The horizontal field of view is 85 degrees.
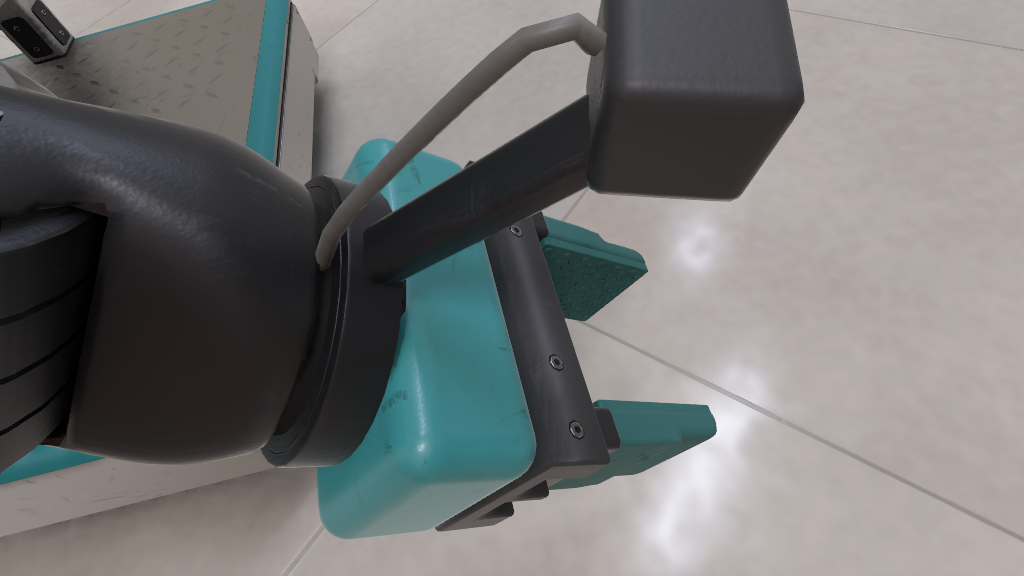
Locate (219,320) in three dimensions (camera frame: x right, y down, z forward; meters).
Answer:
(-0.052, 0.006, 0.100)

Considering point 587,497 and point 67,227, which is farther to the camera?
point 587,497

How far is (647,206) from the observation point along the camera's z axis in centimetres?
54.8

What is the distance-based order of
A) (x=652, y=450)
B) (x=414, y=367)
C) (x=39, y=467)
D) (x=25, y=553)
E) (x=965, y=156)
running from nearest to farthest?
1. (x=414, y=367)
2. (x=652, y=450)
3. (x=39, y=467)
4. (x=25, y=553)
5. (x=965, y=156)

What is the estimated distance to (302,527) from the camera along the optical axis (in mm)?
429

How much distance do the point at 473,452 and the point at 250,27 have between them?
63.7 centimetres

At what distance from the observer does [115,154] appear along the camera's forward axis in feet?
0.297

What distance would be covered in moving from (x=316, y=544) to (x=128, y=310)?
1.249 feet

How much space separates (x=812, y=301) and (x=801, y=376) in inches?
2.78

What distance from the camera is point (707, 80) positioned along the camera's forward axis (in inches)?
2.56

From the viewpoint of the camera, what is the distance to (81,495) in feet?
1.272

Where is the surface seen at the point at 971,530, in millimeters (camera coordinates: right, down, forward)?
(290, 153, 355)

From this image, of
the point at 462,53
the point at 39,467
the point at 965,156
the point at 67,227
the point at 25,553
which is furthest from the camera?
the point at 462,53

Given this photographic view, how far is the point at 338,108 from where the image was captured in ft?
2.392

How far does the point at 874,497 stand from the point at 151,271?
1.430 feet

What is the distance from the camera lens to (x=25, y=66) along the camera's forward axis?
0.638 meters

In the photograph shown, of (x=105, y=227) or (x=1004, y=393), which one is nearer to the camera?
(x=105, y=227)

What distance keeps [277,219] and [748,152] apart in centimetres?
8.1

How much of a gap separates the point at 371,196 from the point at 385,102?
2.231ft

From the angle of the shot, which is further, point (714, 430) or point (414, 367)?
point (714, 430)

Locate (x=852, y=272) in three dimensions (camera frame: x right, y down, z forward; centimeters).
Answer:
(28.5, -1.3, 47.0)

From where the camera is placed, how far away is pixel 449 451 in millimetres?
109

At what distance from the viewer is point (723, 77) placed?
0.214 ft
